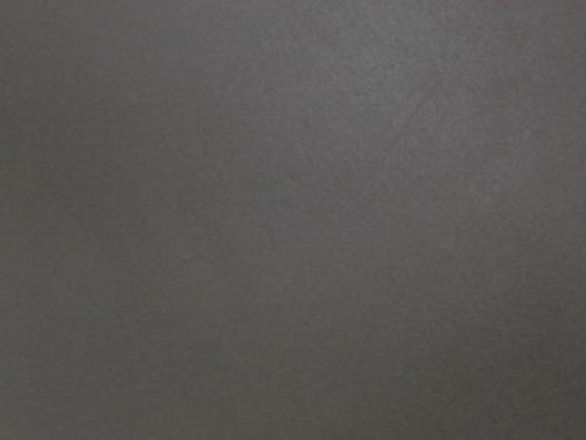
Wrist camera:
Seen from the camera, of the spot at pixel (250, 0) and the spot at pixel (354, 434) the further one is the spot at pixel (250, 0).
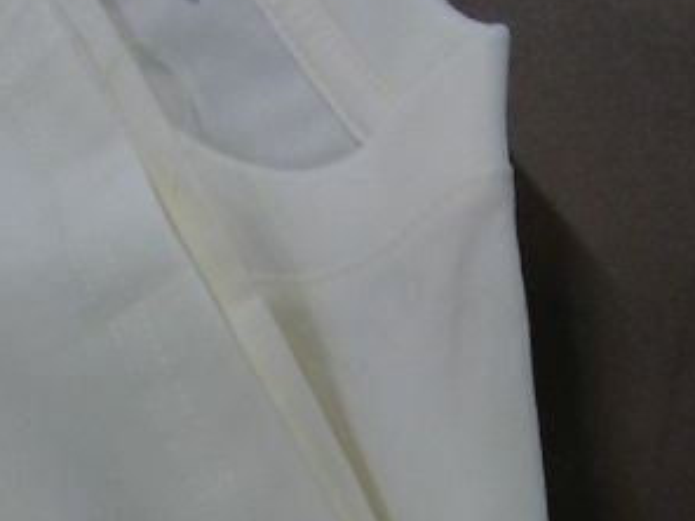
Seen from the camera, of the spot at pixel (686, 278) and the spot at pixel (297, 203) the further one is the spot at pixel (297, 203).
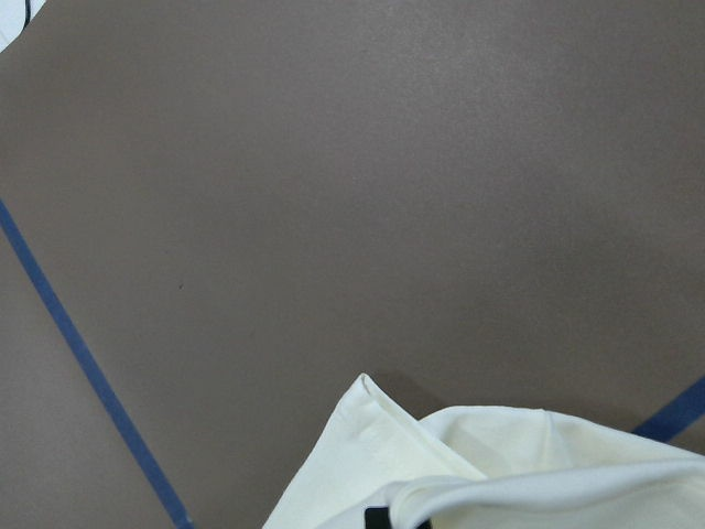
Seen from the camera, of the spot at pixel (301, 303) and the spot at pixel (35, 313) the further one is the spot at pixel (35, 313).
